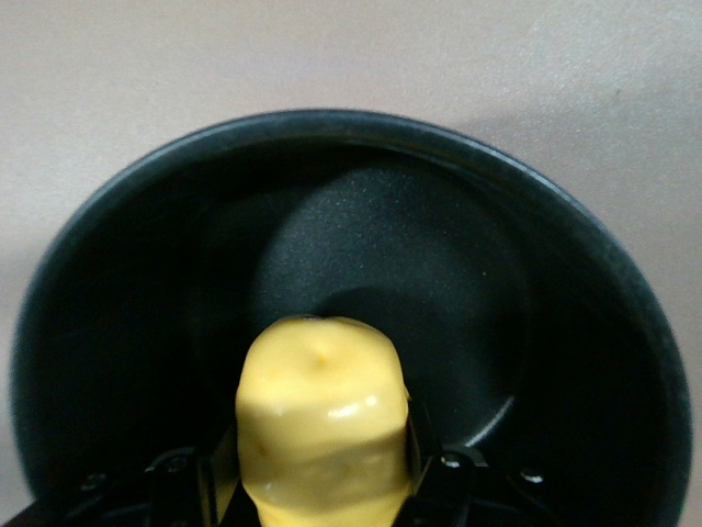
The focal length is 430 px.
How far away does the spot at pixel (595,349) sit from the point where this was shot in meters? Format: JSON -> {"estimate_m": 0.141}
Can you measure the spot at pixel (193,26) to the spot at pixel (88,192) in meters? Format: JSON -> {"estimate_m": 0.084}
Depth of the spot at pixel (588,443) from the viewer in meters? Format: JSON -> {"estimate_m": 0.138}
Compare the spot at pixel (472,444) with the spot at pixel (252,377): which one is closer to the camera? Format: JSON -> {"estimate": "spot at pixel (252,377)"}
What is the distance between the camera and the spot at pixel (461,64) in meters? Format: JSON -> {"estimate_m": 0.161}
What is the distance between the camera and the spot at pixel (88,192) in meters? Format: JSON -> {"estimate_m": 0.184}
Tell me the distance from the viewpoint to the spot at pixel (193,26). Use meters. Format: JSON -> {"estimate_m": 0.164}
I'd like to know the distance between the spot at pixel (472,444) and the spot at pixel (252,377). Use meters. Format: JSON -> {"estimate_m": 0.109}
